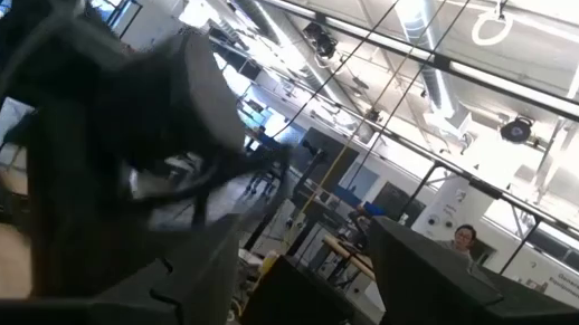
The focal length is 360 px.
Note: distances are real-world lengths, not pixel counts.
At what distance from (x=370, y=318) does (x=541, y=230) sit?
2658 mm

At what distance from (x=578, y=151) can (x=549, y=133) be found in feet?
0.959

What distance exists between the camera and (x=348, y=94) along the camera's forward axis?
16.846ft

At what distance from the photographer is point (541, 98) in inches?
94.94

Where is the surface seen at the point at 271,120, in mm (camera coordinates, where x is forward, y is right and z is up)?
(5001, -260, 583)

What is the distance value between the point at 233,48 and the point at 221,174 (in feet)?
16.604

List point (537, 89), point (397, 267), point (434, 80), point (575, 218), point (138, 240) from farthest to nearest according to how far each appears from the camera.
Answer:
point (575, 218), point (434, 80), point (537, 89), point (138, 240), point (397, 267)

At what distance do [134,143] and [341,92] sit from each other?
508.6 cm

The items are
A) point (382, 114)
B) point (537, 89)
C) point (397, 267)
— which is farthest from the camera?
point (382, 114)

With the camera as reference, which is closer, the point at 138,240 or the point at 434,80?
the point at 138,240

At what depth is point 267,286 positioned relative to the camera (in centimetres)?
255.2

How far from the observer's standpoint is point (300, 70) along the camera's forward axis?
506.7 centimetres

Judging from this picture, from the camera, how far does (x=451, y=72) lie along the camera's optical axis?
2570 millimetres

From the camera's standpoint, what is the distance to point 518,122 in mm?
3809

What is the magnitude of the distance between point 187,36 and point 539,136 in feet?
14.584

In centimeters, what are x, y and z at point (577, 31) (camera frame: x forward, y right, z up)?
(255.3, 198.2, 90.1)

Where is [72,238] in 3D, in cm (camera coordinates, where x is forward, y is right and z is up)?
(18.2, -11.2, -3.9)

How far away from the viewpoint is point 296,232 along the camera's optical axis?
3169mm

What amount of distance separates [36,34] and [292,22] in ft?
16.178

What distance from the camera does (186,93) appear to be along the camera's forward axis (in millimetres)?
178

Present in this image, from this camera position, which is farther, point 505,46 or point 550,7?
point 505,46

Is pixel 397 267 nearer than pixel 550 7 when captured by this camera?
Yes

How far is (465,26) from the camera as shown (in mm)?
3171
